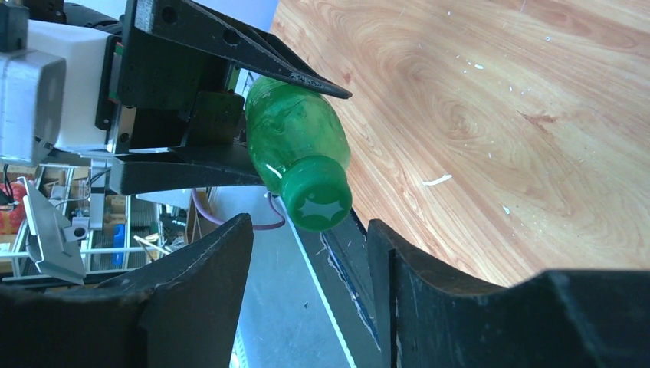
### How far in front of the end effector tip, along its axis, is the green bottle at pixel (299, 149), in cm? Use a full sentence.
Depth-wise, along the approach, the green bottle at pixel (299, 149) lies in front of the fingers by 3 centimetres.

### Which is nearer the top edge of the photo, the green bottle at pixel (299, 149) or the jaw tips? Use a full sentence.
The green bottle at pixel (299, 149) is nearer the top of the photo than the jaw tips.

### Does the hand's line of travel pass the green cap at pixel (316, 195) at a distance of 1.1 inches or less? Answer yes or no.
yes

